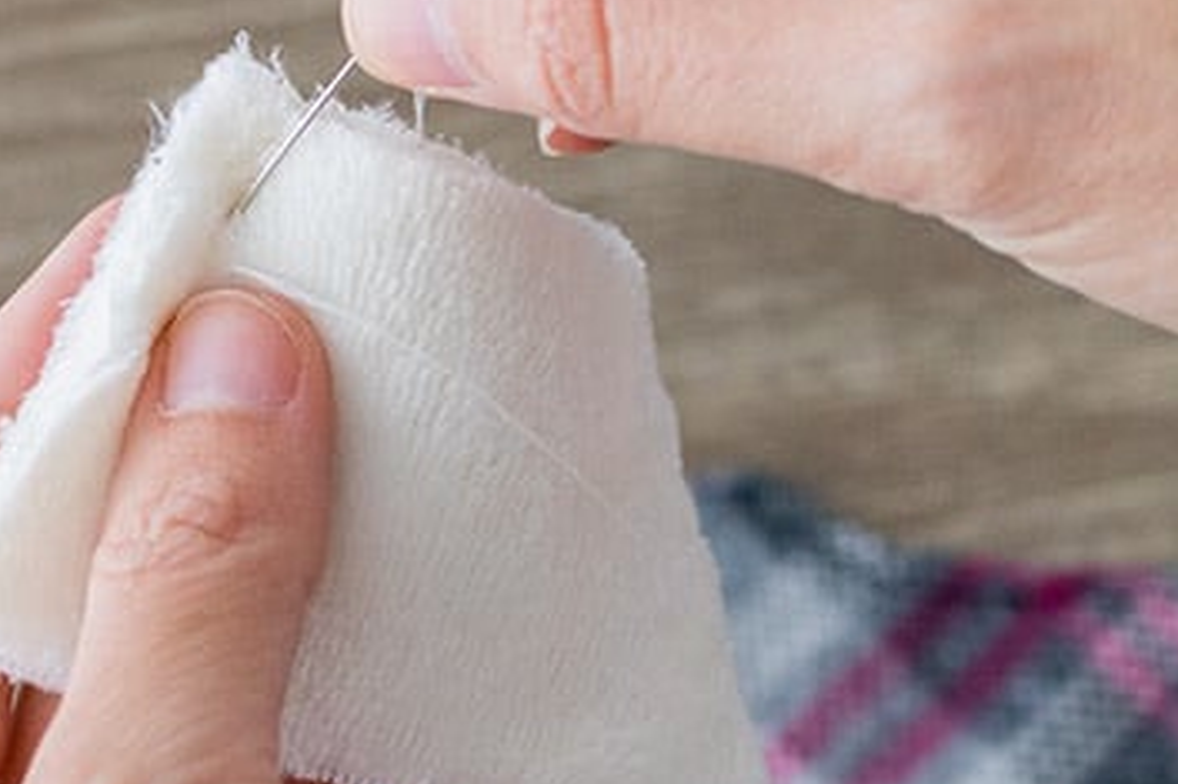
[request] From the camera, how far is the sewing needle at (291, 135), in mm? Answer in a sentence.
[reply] In this image, the depth of the sewing needle at (291, 135) is roughly 310 millimetres.
